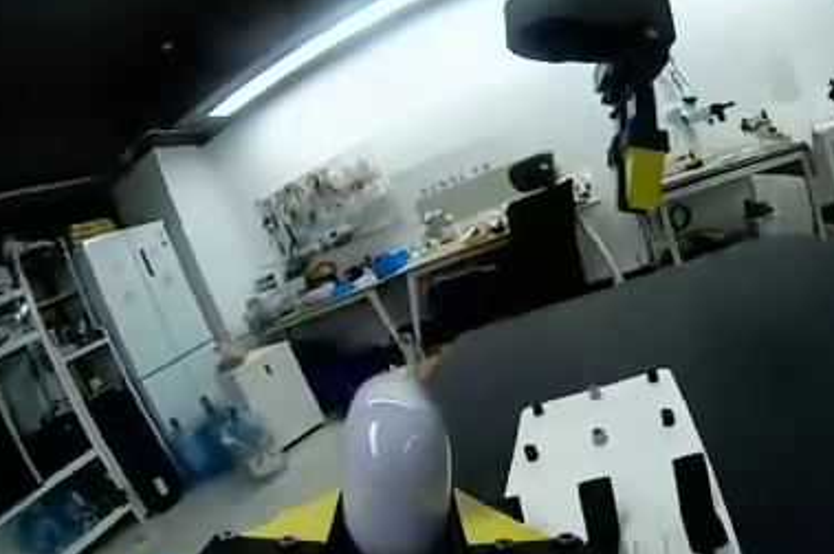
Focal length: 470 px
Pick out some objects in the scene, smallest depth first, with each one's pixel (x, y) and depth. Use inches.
1. white workbench: [736, 165]; 70.8 in
2. black office chair: [542, 260]; 83.2 in
3. white cabinet: [269, 381]; 110.9 in
4. white workbench: [421, 267]; 113.0 in
5. white refrigerator: [135, 282]; 118.0 in
6. white cabinet: [188, 328]; 131.0 in

